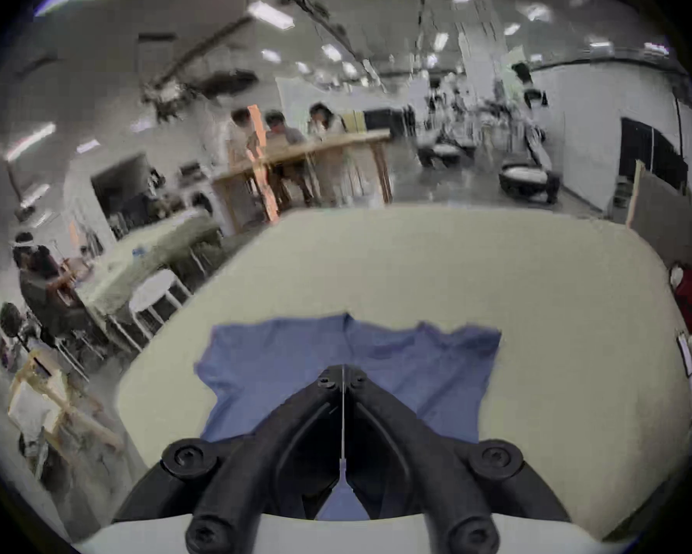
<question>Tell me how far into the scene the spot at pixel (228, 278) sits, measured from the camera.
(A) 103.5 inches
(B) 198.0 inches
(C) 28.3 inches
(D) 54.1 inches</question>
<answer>(C)</answer>
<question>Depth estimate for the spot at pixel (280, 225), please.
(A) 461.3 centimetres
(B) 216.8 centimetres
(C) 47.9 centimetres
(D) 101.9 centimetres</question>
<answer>(D)</answer>
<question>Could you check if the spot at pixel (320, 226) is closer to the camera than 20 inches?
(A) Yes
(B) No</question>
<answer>(B)</answer>
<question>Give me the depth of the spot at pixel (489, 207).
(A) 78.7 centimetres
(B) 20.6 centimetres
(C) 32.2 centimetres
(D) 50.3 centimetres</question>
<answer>(A)</answer>
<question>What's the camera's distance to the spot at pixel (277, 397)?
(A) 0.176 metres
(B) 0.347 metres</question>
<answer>(B)</answer>
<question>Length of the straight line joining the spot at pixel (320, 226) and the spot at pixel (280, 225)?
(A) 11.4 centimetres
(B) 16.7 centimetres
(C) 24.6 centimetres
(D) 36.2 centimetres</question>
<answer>(C)</answer>
